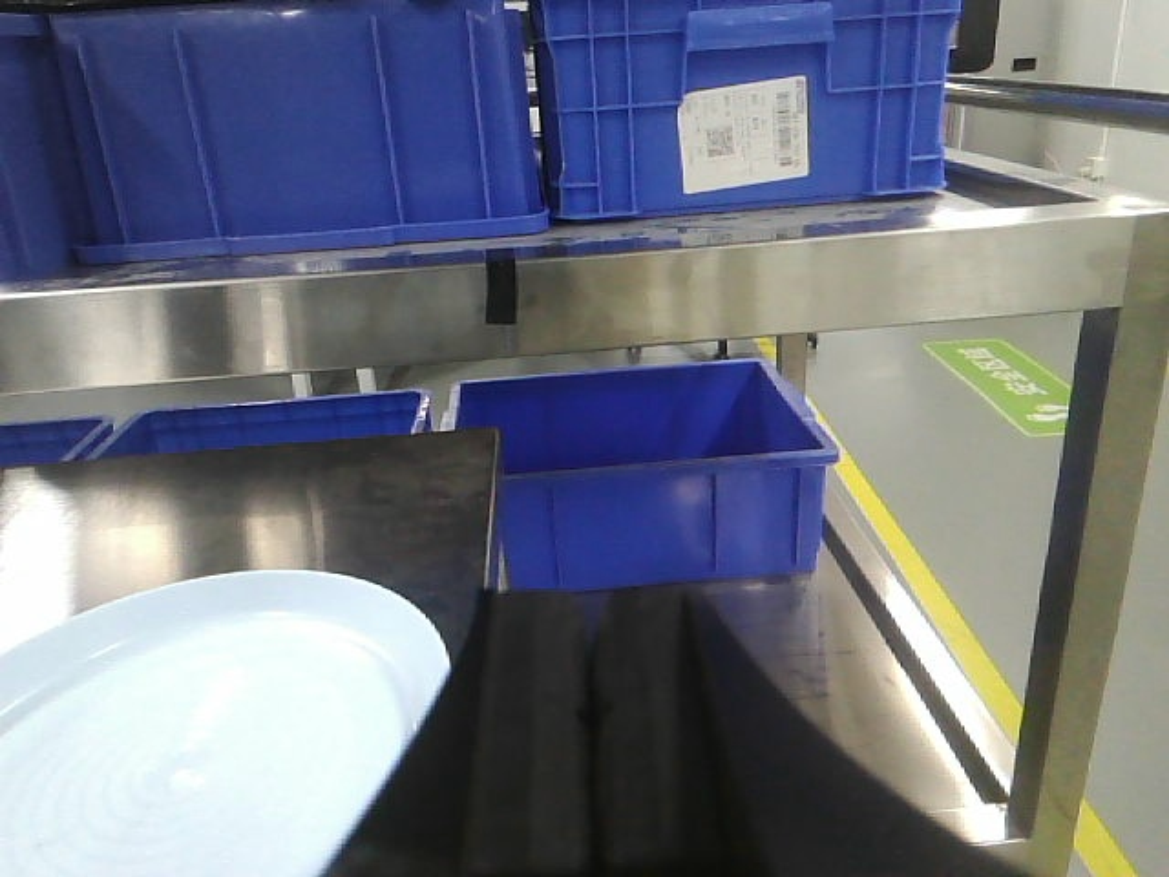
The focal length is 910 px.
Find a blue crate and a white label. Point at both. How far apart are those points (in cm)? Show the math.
Blue crate: at (842, 77), depth: about 68.5 cm
White label: at (740, 132), depth: about 69.8 cm
Difference in the image plane: about 8.2 cm
Depth difference = 69.8 - 68.5 = 1.3 cm
Total distance = sqrt(difference in the image plane^2 + depth difference^2) = sqrt(8.2^2 + 1.3^2) = 8.3 cm
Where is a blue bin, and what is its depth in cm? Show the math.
Location: (342, 123)
Opposite edges: (77, 138), (527, 110)
Apparent size = sqrt((527 - 77)^2 + (138 - 110)^2) = 451 px
True size: about 31.9 cm
Depth = focal length * true size / apparent size = 910 * 31.9 / 451 = 64.4 cm
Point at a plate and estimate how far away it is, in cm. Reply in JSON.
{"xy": [205, 726], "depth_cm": 31.8}
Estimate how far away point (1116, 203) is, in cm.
55.6
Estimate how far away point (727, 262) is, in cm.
53.1
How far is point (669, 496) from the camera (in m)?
1.071
